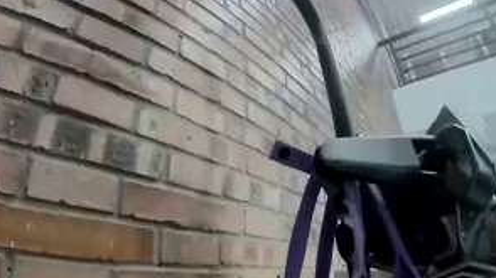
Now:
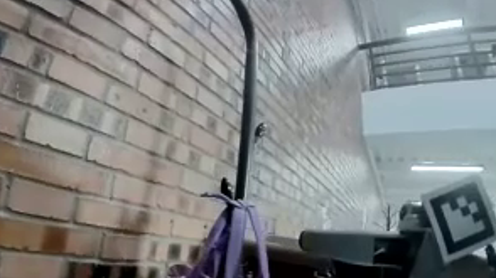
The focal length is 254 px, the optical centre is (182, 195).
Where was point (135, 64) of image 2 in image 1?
[168, 80]
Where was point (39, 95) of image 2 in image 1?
[43, 131]
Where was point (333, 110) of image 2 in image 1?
[374, 113]
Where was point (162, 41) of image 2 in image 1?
[196, 49]
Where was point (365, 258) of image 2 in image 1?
moved
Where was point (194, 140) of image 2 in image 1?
[253, 168]
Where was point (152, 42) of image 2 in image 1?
[185, 52]
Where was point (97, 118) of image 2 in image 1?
[127, 156]
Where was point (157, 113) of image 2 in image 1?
[205, 140]
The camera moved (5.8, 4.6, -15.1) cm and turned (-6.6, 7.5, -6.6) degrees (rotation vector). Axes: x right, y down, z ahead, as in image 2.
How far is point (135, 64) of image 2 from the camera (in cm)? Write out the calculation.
In image 1: (168, 80)
Lens distortion: too large to triangulate
Estimated depth: about 55.2 cm
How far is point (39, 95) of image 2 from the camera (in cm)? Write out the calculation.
In image 1: (43, 131)
Lens distortion: too large to triangulate
Estimated depth: about 41.2 cm
